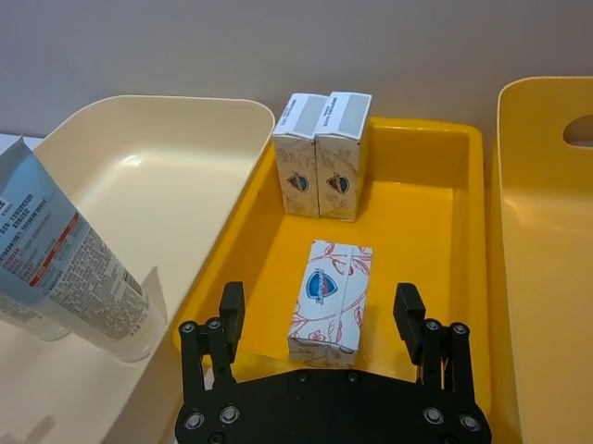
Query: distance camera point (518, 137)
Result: ~299 millimeters
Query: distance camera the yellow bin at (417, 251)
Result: ~320 millimeters
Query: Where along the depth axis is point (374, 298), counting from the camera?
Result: ~298 millimeters
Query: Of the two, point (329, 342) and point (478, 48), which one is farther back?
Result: point (478, 48)
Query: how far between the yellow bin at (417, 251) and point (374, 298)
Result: ~60 millimeters
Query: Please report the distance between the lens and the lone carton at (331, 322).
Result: ~180 millimeters
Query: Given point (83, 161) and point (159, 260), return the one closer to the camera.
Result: point (159, 260)
